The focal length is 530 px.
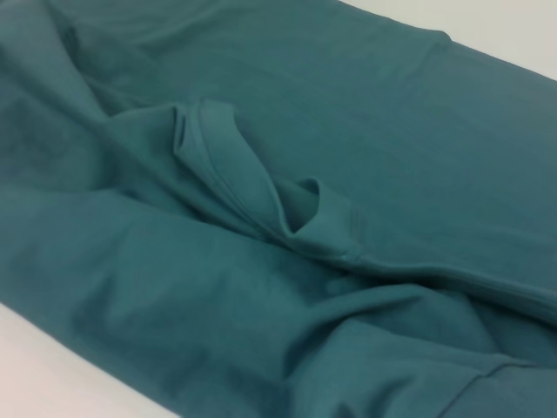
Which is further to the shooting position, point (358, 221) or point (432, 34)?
point (432, 34)

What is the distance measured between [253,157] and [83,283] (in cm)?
14.1

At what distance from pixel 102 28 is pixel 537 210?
375 millimetres

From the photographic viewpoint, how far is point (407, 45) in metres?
0.507

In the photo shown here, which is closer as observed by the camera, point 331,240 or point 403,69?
point 331,240

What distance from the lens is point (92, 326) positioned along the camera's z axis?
257 mm

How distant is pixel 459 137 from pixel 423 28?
0.177m

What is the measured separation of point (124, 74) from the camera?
41.7 centimetres

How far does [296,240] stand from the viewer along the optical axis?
0.296 metres

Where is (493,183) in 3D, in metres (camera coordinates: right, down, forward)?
(0.152, -0.020, 0.383)

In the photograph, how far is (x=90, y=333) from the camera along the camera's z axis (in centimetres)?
25.6

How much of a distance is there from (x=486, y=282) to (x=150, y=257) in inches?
7.19

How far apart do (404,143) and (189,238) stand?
0.631 ft

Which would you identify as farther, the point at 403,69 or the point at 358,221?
the point at 403,69

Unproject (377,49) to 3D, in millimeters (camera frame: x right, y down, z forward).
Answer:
(88, -151, 495)

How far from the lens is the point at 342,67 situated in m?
0.465

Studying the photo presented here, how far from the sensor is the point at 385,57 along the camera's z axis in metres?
0.484

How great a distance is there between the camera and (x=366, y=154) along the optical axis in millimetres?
390

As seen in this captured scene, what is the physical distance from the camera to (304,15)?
52.3 centimetres

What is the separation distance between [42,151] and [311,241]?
0.599ft

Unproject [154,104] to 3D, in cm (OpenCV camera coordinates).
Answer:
(-9.6, -7.9, 39.3)
